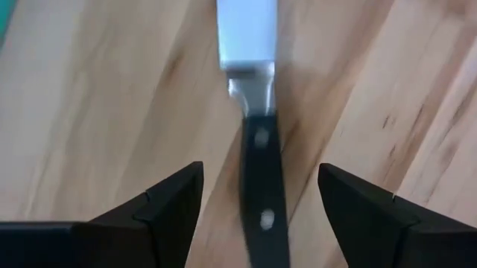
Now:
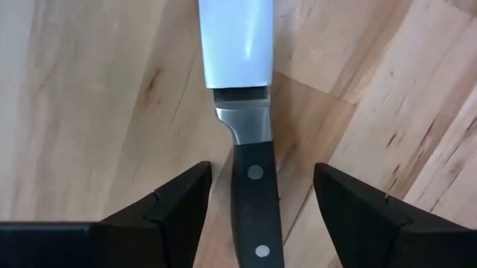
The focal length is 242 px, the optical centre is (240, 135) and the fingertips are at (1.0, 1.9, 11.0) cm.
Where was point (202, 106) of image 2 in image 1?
[215, 91]
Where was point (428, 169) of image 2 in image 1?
[423, 152]
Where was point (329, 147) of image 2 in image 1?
[327, 128]
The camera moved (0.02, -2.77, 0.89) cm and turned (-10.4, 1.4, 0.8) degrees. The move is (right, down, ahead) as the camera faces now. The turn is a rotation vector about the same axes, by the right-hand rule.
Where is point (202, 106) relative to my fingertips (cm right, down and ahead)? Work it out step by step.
Match in image 1: (215, 91)
Lens distortion: small
With the camera's turn undone = (215, 91) rotated by (10.4, -1.4, -0.8) degrees = (207, 44)
Parallax in y = 44 - 106 = -62 px
Pixels from centre = 44 - 135 = -91 px
Depth = (focal length * move down - pixels from centre * move ahead) / parallax = (242 * (-2.77) - (-91) * 0.89) / (-62) = (-670.34 - (-80.99)) / (-62) = -589.35 / (-62) = 9.5 cm
Right of the camera = (x - centre x) * depth / focal length = (202 - 240) * 9.5 / 242 = -1.5 cm
Down from the camera = (y - centre y) * depth / focal length = (106 - 135) * 9.5 / 242 = -1.1 cm
From the fingertips = (right, down, depth) - fingertips = (-1.5, -1.1, 9.5) - (1.0, 1.9, 11.0) = (-2.5, -3.0, -1.5) cm
Between the fingers? no
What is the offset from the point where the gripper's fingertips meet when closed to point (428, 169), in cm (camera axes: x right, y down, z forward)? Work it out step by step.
Match in image 1: (423, 152)
Lens distortion: small
With the camera's turn undone = (423, 152) rotated by (10.4, -1.4, -0.8) degrees = (415, 106)
Parallax in y = 106 - 169 = -63 px
Pixels from centre = 106 - 135 = -29 px
Depth = (focal length * move down - pixels from centre * move ahead) / parallax = (242 * (-2.77) - (-29) * 0.89) / (-63) = (-670.34 - (-25.81)) / (-63) = -644.53 / (-63) = 10.2 cm
Right of the camera ≈ 8.1 cm
Down from the camera ≈ 1.4 cm
From the fingertips = (right, down, depth) - fingertips = (8.1, 1.4, 10.2) - (1.0, 1.9, 11.0) = (7.1, -0.5, -0.8) cm
Between the fingers? no
